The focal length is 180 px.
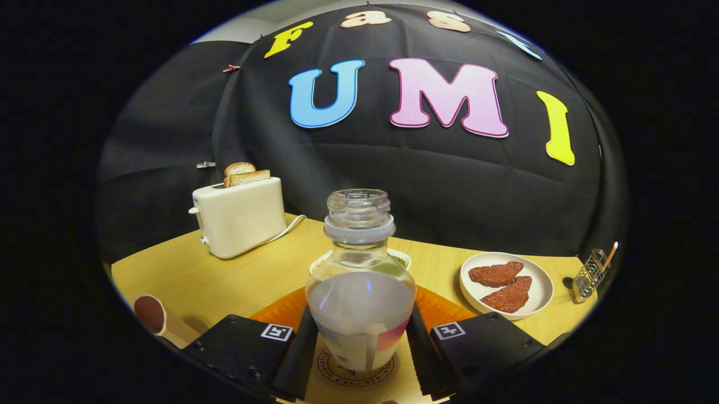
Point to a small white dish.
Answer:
[400, 259]

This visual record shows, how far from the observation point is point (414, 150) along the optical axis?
46.4 centimetres

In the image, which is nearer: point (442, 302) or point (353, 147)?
point (442, 302)

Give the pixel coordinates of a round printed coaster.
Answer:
(353, 376)

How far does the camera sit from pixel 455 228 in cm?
47.9

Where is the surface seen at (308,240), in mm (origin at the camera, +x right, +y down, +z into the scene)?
(-136, 87, 431)

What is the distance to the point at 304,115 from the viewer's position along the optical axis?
1.784ft

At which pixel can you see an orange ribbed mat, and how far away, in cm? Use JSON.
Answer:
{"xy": [438, 307], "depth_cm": 9.5}

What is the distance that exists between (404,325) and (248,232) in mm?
376

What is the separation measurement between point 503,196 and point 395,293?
0.495m

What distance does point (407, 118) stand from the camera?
0.442 meters

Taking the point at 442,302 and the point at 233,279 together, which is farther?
the point at 233,279

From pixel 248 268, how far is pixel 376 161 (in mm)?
448

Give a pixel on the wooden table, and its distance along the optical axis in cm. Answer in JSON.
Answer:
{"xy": [224, 280], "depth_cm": 24.1}

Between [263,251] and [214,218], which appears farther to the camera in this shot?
[263,251]

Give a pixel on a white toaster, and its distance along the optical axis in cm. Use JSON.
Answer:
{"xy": [239, 218], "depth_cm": 31.3}

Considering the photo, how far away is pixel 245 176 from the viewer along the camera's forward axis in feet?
1.096

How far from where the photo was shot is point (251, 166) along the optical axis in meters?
0.402

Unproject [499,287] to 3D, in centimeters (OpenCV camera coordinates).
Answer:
(22.8, 15.0, 22.0)

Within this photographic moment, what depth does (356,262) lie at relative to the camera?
8.9 cm

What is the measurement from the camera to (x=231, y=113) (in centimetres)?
67.1

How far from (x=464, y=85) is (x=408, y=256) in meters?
0.551

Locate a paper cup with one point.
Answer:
(150, 313)
